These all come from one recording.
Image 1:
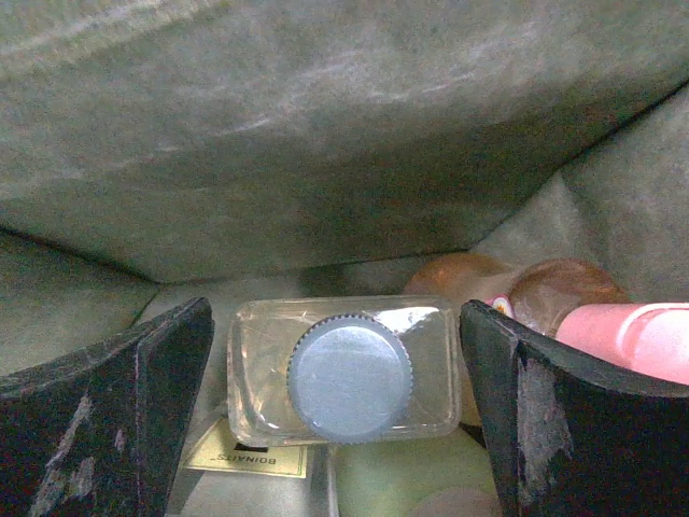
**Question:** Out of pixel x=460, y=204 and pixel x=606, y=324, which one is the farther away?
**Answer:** Pixel x=460, y=204

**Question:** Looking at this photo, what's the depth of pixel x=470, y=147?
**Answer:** Approx. 12.1 centimetres

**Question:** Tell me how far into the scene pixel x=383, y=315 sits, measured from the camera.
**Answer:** Approx. 12.7 centimetres

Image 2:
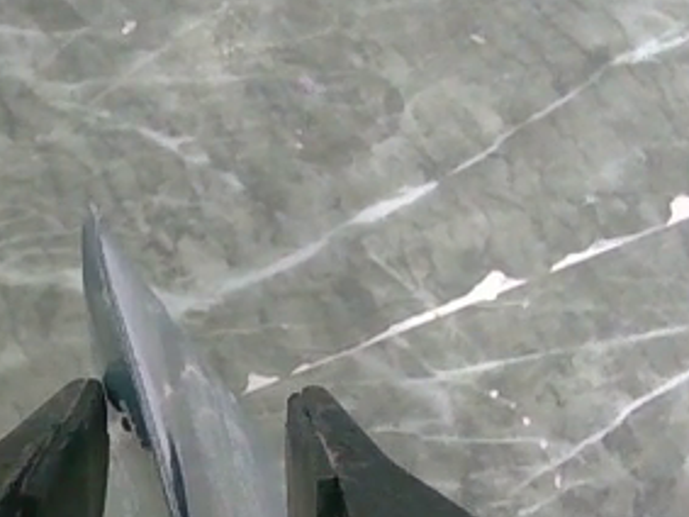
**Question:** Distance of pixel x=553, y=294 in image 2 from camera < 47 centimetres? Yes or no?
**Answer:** Yes

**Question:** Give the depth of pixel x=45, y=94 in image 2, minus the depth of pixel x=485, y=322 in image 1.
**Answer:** 19.8 centimetres

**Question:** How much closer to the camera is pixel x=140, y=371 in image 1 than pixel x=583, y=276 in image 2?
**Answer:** 23.6 centimetres

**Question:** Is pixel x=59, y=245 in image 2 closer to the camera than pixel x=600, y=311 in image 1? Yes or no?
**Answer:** No

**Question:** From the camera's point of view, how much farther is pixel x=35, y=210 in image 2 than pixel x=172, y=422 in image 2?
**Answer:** Approx. 18.8 centimetres

